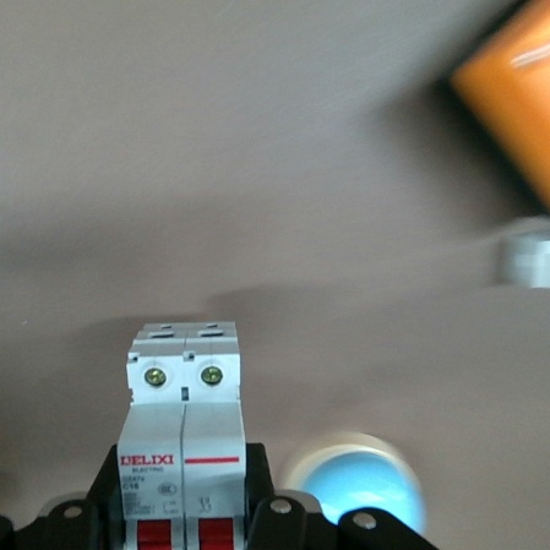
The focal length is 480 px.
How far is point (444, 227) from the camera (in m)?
0.212
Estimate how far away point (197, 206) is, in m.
0.210
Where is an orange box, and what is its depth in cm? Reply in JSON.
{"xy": [535, 82], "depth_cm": 14.1}
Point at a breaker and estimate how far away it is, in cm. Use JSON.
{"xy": [181, 446], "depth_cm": 13.4}
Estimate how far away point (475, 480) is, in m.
0.245
